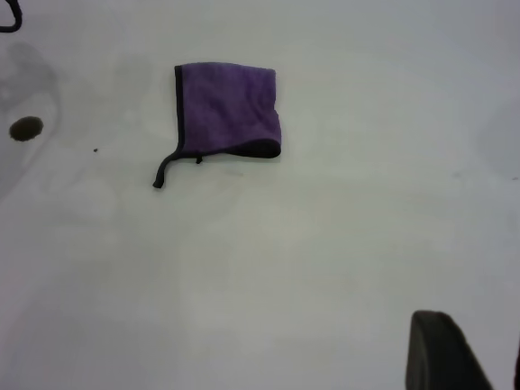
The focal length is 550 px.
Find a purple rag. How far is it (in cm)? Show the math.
Location: (228, 115)
Edge pixels: (177, 125), (279, 125)
Size in the image = 279 - 177 = 102 px
Real size ~ 10.7 cm
Depth = focal length * real size / size in the image = 550 * 10.7 / 102 = 57.7 cm
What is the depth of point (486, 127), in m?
0.595
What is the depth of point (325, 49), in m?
0.644
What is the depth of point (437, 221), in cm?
53.6
